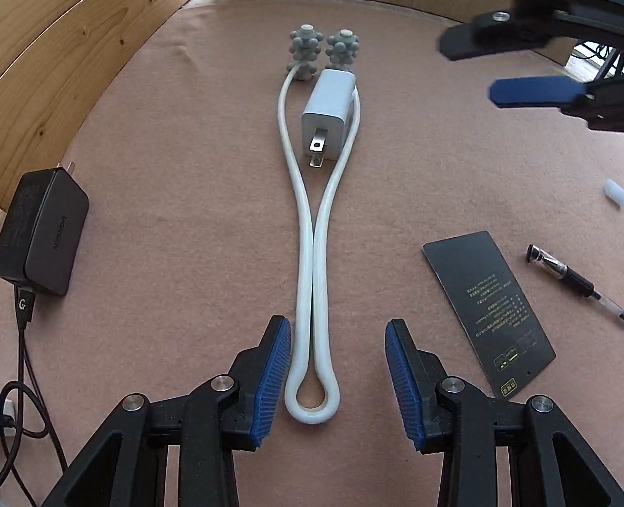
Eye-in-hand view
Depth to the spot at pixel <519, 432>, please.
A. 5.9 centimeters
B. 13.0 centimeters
A. 5.9 centimeters
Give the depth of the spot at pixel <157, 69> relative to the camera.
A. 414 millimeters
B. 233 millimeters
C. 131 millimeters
B. 233 millimeters
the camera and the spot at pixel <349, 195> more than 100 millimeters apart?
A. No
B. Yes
B. Yes
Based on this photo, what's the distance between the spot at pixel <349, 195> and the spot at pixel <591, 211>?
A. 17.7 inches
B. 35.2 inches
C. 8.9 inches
C. 8.9 inches
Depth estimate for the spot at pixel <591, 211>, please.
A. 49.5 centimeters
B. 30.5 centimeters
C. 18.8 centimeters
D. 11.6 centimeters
C. 18.8 centimeters
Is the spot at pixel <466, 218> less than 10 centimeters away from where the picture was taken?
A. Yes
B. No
B. No
